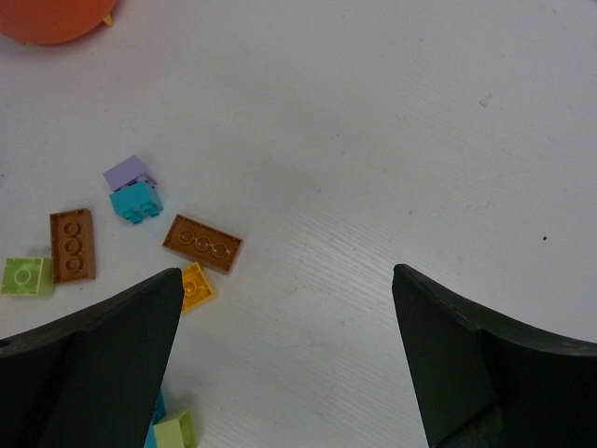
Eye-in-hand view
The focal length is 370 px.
How far away from the viewer does the surface at column 377, row 305 sit? Report lengths in cm.
Answer:
32 cm
How far apart are the surface at column 440, row 59 and the surface at column 465, row 306 in real space, point to point? Report lengths in cm.
Answer:
36 cm
I want to know how far the surface at column 340, row 93 is from the camera. Report lengths in cm.
Answer:
37 cm
Identify whichever of the surface at column 440, row 59 and the surface at column 69, row 317 lies farther from the camera.
Answer:
the surface at column 440, row 59
